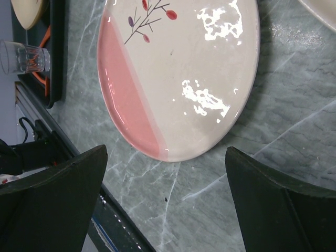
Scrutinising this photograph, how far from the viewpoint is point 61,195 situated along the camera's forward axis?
0.09 metres

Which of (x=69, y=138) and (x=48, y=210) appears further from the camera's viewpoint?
(x=69, y=138)

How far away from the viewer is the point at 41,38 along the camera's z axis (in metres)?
0.44

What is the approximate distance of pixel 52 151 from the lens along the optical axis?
45.3 centimetres

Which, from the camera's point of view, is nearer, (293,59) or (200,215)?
(293,59)

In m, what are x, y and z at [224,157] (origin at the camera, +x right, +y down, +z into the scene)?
(0.047, 0.029, 0.186)

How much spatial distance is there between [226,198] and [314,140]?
3.54 inches

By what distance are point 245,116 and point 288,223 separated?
0.11 metres

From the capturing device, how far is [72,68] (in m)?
0.36

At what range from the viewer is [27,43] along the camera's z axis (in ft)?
1.64

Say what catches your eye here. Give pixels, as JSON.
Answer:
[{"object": "glass", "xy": [21, 58]}]

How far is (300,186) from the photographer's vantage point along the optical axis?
76 millimetres

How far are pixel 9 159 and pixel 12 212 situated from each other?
0.42 metres

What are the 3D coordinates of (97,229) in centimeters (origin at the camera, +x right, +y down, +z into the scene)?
(-13.5, 19.0, 37.4)

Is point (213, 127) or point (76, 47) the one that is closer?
point (213, 127)

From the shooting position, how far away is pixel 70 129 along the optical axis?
0.40 meters

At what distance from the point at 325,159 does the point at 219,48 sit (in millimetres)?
109

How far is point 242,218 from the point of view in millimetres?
111
